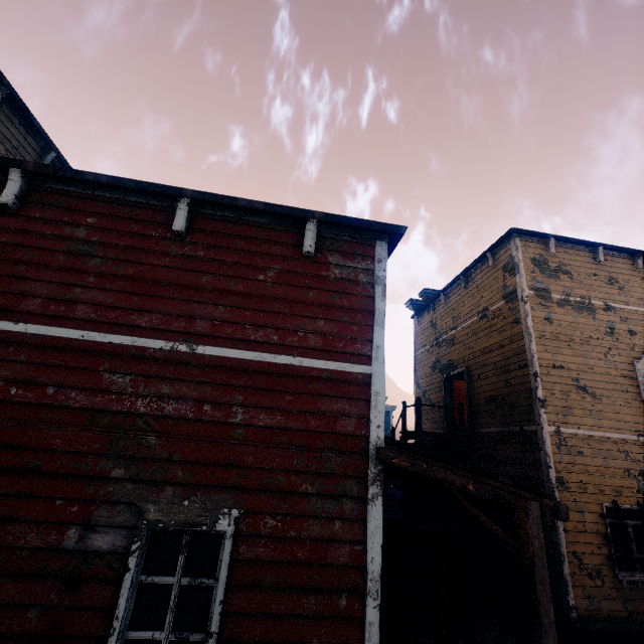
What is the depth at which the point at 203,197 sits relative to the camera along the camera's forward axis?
439cm

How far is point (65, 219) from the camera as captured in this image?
4.23 metres

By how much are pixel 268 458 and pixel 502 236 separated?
10.7 metres

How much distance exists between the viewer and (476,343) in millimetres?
11867

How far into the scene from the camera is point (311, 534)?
3.43m

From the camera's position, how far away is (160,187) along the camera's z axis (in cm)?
434

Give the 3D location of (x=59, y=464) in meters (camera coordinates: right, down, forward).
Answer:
(-2.70, 1.47, 3.32)

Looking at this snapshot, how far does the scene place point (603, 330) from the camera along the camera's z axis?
9.82 m

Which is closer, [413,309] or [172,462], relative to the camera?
[172,462]

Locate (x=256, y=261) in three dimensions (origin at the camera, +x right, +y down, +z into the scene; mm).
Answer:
(-908, -838, 4434)

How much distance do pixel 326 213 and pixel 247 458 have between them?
3334mm

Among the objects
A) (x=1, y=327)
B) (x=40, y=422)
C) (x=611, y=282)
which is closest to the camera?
(x=40, y=422)

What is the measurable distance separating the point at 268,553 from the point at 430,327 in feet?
46.0

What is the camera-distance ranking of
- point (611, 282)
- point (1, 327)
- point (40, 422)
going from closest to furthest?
point (40, 422), point (1, 327), point (611, 282)

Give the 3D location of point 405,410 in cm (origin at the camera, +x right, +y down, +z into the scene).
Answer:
(330, 350, 1280)

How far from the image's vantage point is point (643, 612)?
7.29 meters

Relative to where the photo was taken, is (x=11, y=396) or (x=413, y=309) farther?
(x=413, y=309)

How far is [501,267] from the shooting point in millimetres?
11000

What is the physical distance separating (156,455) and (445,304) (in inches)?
534

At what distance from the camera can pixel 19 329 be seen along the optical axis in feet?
12.1

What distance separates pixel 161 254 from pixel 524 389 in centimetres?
977

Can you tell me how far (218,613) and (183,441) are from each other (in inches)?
64.2
